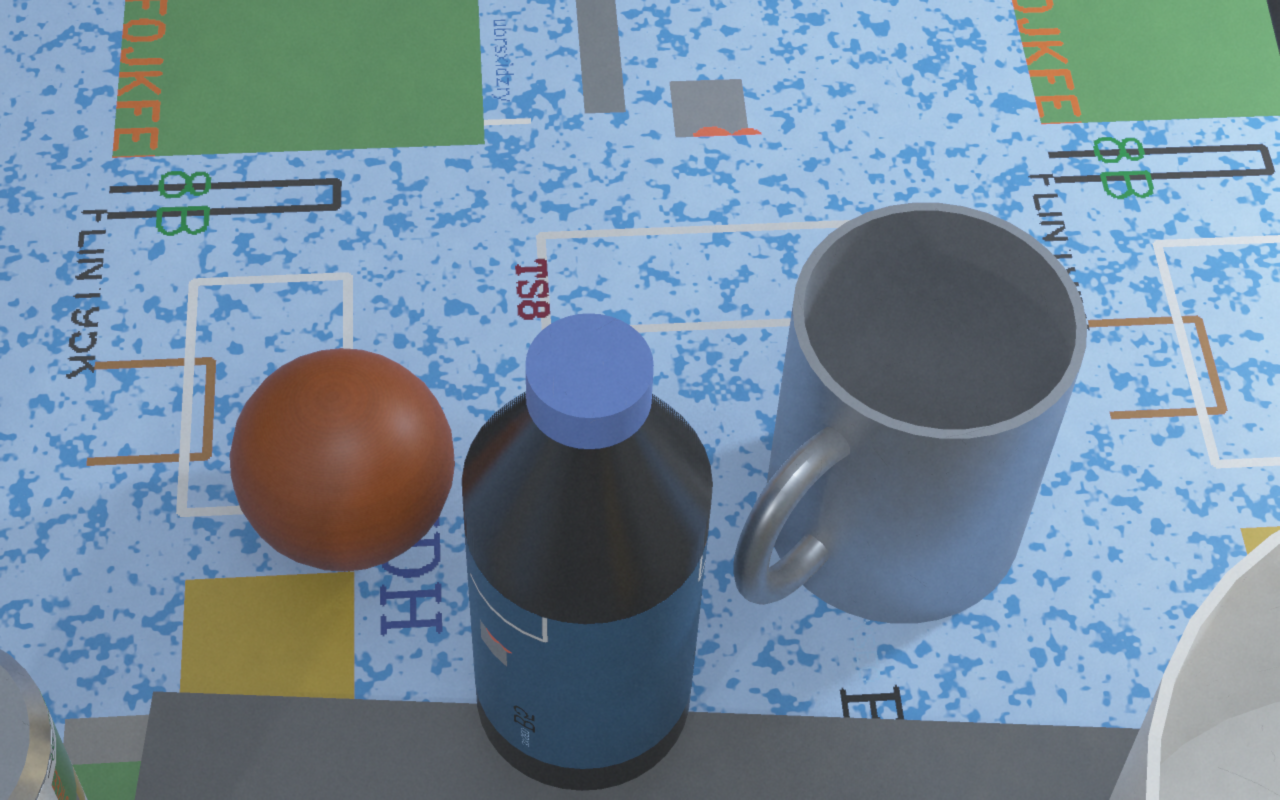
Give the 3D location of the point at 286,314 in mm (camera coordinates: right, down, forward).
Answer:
(-118, -28, 720)

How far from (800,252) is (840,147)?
0.05 m

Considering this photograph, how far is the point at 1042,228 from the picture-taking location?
0.75 meters

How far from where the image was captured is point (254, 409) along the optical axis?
2.069 ft

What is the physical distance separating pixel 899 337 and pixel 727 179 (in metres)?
0.12

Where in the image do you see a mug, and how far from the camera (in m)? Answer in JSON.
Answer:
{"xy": [923, 358], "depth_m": 0.680}

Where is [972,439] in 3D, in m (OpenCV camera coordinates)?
(0.089, 0.011, 0.578)

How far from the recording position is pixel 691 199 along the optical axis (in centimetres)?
75.4

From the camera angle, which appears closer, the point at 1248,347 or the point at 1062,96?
the point at 1248,347

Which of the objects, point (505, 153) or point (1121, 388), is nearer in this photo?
point (1121, 388)

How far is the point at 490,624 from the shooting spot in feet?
1.86

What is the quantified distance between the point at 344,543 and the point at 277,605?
4.6 centimetres

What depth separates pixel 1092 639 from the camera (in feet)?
2.17

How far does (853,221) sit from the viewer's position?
61.8 centimetres

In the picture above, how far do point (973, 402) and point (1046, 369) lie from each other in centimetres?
5.4

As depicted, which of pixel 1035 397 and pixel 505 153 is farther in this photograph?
pixel 505 153

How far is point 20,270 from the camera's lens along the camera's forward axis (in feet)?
2.39

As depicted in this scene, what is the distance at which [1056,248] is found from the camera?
0.75m
